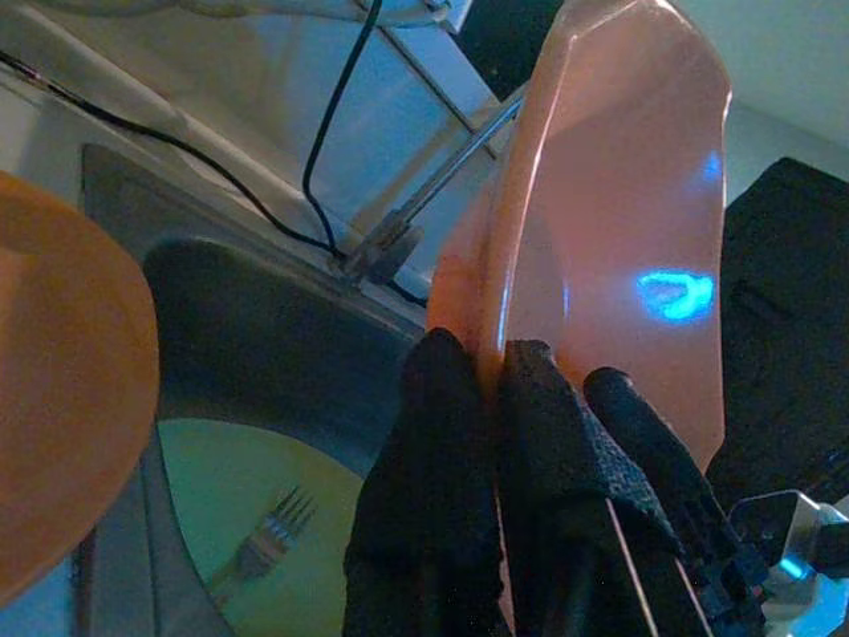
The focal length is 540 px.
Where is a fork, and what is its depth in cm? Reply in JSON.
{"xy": [272, 538], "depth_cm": 37.4}
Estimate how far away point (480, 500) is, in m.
0.06
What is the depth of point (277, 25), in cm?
42.9
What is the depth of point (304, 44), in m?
0.45
